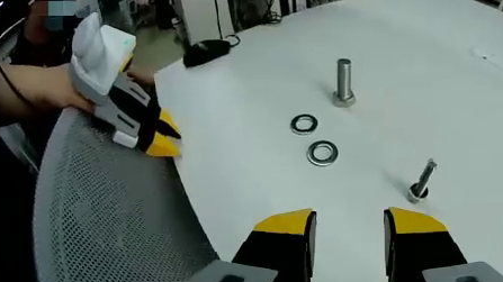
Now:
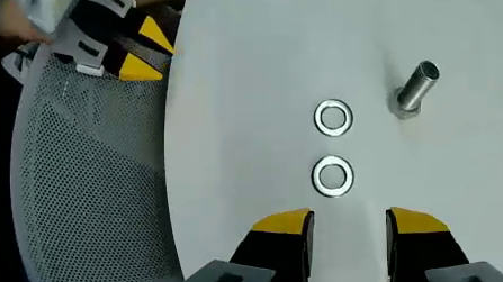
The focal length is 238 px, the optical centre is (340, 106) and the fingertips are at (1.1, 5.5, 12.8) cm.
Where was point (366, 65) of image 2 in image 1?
[308, 91]
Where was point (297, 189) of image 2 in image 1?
[299, 173]
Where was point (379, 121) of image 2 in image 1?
[334, 114]
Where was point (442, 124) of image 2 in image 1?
[375, 99]
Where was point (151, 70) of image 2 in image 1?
[173, 144]
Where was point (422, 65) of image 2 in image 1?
[339, 63]
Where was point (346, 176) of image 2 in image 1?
[331, 150]
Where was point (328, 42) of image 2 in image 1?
[277, 90]
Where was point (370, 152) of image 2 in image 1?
[340, 133]
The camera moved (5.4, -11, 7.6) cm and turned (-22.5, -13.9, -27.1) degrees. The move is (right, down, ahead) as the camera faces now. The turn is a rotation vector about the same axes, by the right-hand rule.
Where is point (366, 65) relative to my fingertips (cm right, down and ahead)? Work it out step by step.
In image 1: (308, 91)
Lens distortion: small
Corrected for the turn = (308, 91) rotated by (22.5, 13.9, 27.1) degrees = (400, -8)
Shift in y = -8 - 65 = -73 px
Pixels from centre = -8 - 106 = -114 px
Depth = (focal length * move down - pixels from centre * move ahead) / shift = (238 * (-11) - (-114) * 7.6) / (-73) = (-2618 - (-866.4)) / (-73) = -1751.6 / (-73) = 24.0 cm
Right of the camera = (x - centre x) * depth / focal length = (366 - 340) * 24.0 / 238 = 2.6 cm
Down from the camera = (y - centre y) * depth / focal length = (65 - 106) * 24.0 / 238 = -4.1 cm
From the fingertips = (right, down, depth) - fingertips = (2.6, -4.1, 24.0) - (1.1, 5.5, 12.8) = (1.5, -9.6, 11.2) cm
Between the fingers? no
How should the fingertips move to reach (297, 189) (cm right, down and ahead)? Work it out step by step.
In image 1: (299, 173)
Lens distortion: small
Corrected for the turn = (299, 173) rotated by (22.5, 13.9, 27.1) degrees = (353, 69)
Shift in y = 69 - 189 = -120 px
Pixels from centre = 69 - 106 = -37 px
Depth = (focal length * move down - pixels from centre * move ahead) / shift = (238 * (-11) - (-37) * 7.6) / (-120) = (-2618 - (-281.2)) / (-120) = -2336.8 / (-120) = 19.5 cm
Right of the camera ≈ -3.7 cm
Down from the camera ≈ 7.2 cm
From the fingertips = (right, down, depth) - fingertips = (-3.7, 7.2, 19.5) - (1.1, 5.5, 12.8) = (-4.8, 1.7, 6.7) cm
Between the fingers? no
